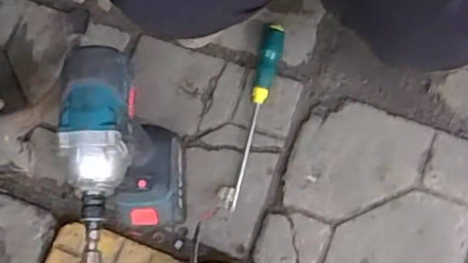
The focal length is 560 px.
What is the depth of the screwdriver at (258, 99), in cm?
72.9
